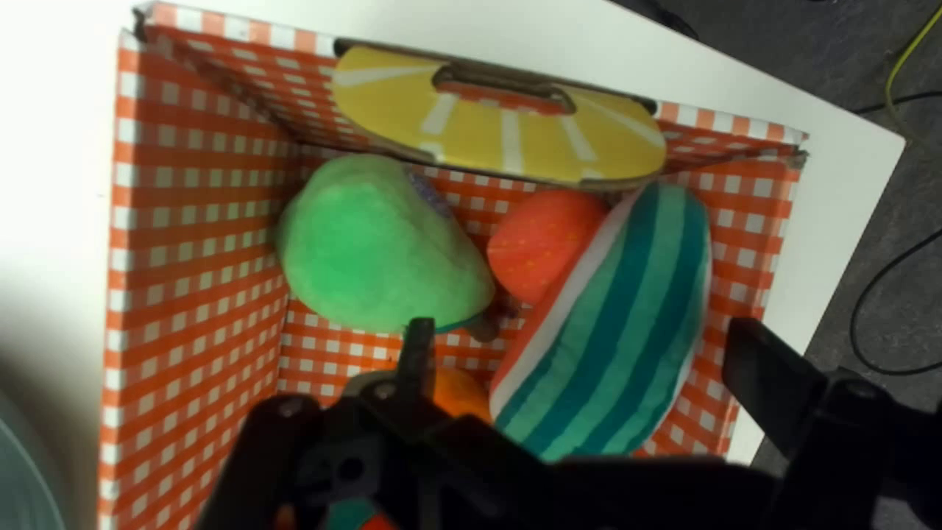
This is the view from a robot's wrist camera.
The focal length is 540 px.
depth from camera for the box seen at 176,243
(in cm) 15.4 cm.
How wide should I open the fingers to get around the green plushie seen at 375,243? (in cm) 7.2 cm.
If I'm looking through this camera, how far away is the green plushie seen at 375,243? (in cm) 17.5 cm.
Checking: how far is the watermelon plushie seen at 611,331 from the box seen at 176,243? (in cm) 12.7 cm.
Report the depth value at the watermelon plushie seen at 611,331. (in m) 0.158 m.
